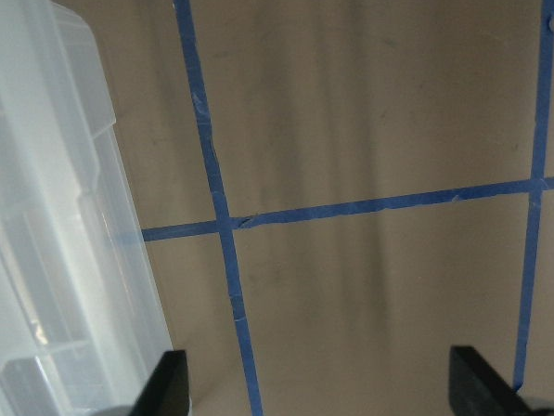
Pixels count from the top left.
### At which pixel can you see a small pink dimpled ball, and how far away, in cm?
Small pink dimpled ball not visible

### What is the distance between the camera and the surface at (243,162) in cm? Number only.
30.9

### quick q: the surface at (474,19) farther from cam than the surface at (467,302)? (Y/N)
N

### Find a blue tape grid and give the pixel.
(225,230)

